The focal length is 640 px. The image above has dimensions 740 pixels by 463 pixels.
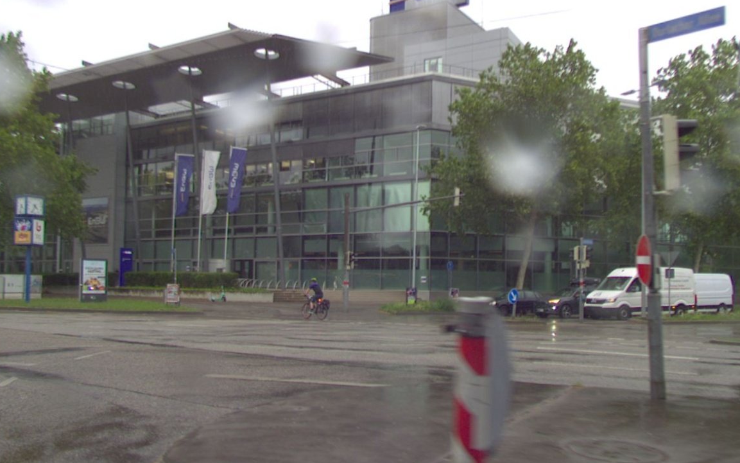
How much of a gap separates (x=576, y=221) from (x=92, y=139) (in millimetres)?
49507

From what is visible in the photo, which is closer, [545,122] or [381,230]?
[545,122]

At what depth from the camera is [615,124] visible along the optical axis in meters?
40.0

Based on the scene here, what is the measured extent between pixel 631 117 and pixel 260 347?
41696 mm

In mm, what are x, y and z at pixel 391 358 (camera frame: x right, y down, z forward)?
(418, 2376, 12230)

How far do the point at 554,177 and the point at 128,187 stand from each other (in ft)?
154

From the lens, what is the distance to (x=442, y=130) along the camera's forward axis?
163 ft

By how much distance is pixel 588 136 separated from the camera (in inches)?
1356

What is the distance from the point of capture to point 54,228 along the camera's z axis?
45.3 m

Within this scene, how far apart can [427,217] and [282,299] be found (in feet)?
38.0

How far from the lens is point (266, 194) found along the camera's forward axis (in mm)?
57504

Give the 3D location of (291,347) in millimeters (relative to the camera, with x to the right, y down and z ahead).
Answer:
(-1731, 2449, 13847)

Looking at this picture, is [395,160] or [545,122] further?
[395,160]

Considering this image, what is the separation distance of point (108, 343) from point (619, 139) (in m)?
33.2

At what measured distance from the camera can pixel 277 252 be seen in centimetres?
5557

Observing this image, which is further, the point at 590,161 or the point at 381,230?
the point at 381,230

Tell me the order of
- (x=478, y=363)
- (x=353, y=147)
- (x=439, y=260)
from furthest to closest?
(x=353, y=147) → (x=439, y=260) → (x=478, y=363)

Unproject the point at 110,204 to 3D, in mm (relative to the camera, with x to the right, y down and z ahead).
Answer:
(-26281, -2655, 64646)

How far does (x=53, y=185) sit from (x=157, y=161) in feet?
68.6

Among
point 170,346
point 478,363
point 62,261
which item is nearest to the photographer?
point 478,363

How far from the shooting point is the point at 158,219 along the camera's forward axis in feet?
234

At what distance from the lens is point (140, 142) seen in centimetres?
6777

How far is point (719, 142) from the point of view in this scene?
1696 inches
